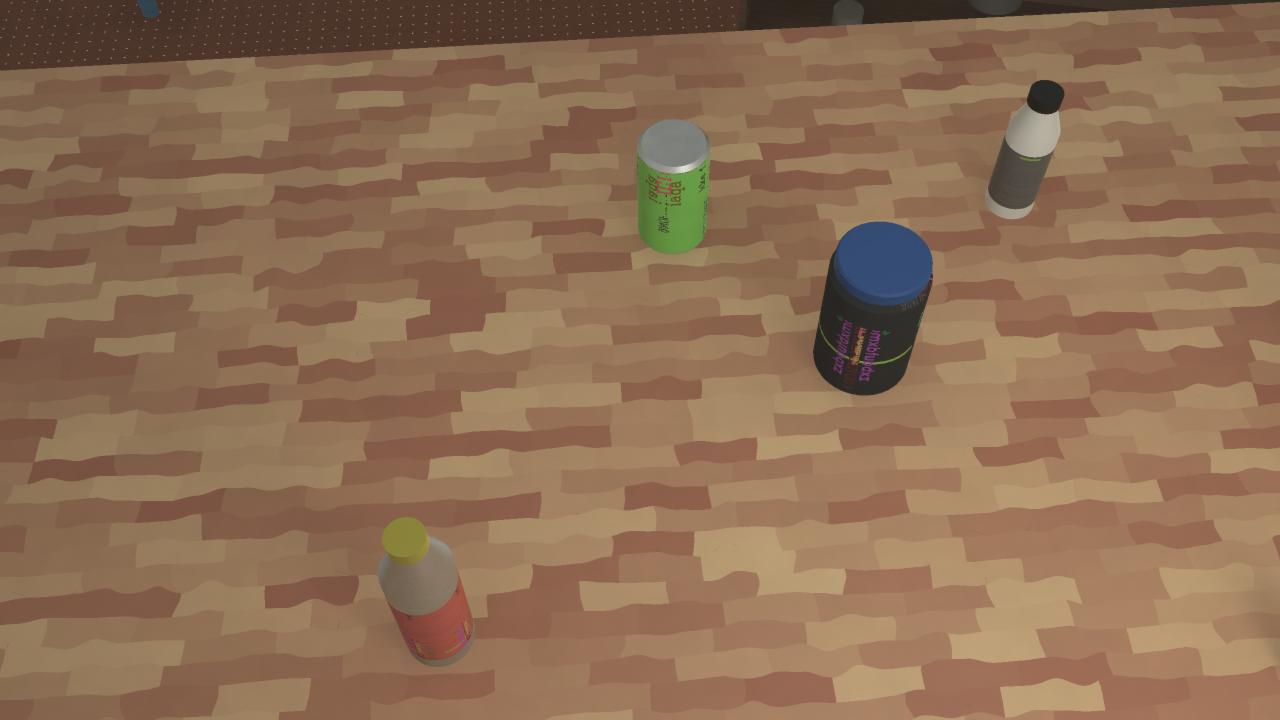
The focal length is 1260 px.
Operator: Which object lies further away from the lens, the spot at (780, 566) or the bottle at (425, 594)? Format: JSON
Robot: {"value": "spot at (780, 566)"}
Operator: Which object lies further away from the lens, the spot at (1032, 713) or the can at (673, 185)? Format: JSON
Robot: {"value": "can at (673, 185)"}
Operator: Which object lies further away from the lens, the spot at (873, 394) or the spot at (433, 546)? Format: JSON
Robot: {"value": "spot at (873, 394)"}
